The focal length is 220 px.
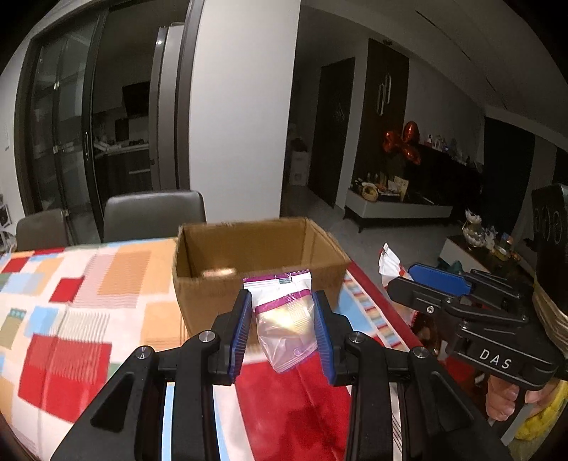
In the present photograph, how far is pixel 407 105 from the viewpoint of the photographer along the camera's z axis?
204.3 centimetres

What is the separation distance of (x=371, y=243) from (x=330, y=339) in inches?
89.64

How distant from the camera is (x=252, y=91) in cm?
104.1

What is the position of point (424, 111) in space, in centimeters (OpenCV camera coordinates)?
(197.0, -178.2, 212.8)

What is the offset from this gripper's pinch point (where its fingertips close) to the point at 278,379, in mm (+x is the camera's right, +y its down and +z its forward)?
(-4, 171, 147)

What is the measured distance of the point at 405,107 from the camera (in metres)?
2.049

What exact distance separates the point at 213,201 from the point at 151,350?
1365mm

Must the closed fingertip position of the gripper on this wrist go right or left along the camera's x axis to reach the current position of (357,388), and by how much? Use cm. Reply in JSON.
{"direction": "right", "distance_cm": 2.4}

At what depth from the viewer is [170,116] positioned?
1070 millimetres

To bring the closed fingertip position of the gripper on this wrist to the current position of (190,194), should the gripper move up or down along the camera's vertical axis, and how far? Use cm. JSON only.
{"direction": "up", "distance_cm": 17.9}

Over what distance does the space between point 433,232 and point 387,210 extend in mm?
1094

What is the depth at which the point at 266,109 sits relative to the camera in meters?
1.126

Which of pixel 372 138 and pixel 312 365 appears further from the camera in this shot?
pixel 372 138

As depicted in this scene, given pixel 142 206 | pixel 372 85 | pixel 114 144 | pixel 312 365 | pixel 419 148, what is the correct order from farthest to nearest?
pixel 114 144, pixel 419 148, pixel 372 85, pixel 142 206, pixel 312 365

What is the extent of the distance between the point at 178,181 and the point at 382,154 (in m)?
2.245

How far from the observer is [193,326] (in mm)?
262

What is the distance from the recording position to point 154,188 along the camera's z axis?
1407mm

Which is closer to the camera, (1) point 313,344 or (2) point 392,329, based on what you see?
(1) point 313,344

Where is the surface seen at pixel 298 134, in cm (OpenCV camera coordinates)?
(30.1, -188.4, 351.3)

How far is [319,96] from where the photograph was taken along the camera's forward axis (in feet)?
9.462

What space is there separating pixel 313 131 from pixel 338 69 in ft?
3.796

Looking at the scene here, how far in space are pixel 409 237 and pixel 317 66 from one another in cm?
304.2

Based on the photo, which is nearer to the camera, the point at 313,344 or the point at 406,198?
the point at 313,344

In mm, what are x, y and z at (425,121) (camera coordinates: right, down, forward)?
(2005, -1671, 2202)

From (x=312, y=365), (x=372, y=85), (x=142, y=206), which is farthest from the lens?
(x=372, y=85)

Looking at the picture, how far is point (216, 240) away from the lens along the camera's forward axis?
370mm

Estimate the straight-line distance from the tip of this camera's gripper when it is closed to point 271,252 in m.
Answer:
0.287
